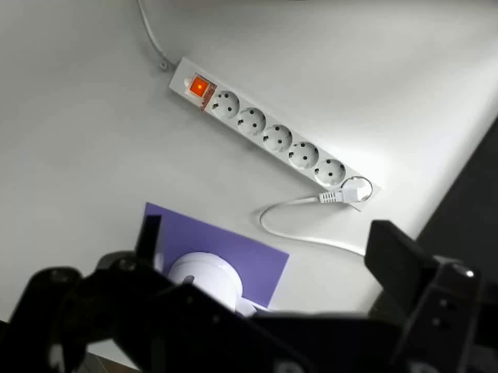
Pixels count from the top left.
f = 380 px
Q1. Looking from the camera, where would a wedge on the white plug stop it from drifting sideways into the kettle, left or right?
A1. left

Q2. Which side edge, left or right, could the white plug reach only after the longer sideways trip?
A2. left

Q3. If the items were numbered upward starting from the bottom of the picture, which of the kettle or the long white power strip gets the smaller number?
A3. the kettle

